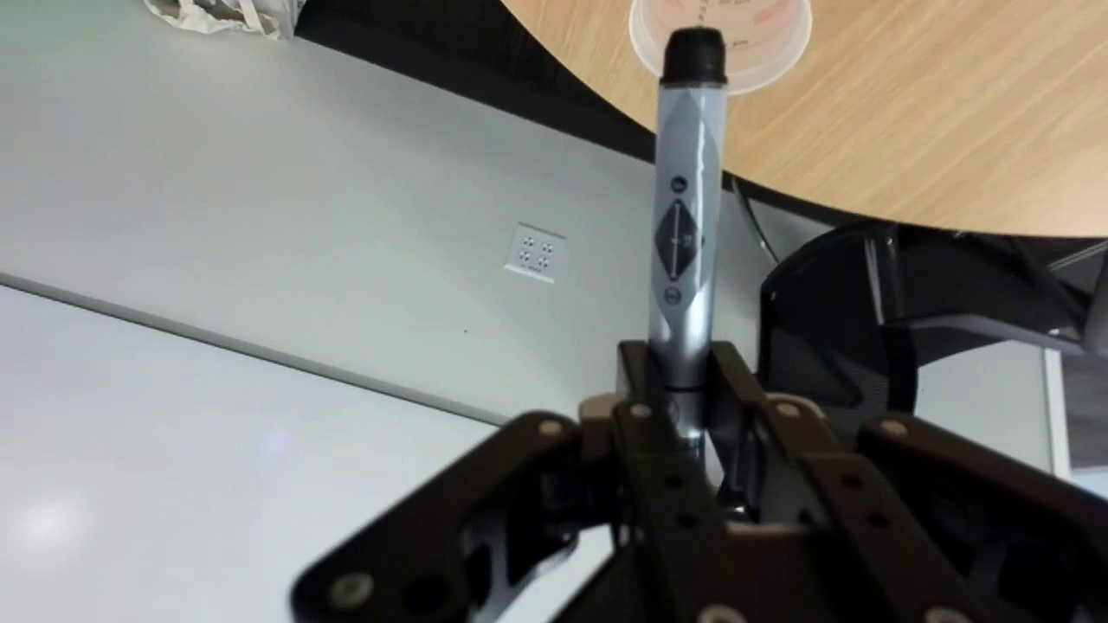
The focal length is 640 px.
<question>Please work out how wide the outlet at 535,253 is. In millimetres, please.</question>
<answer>~116 millimetres</answer>
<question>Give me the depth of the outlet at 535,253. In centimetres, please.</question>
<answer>~139.2 centimetres</answer>
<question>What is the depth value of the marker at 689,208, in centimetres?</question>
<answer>~14.6 centimetres</answer>
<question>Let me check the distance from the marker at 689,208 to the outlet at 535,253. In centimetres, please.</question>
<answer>~125.4 centimetres</answer>
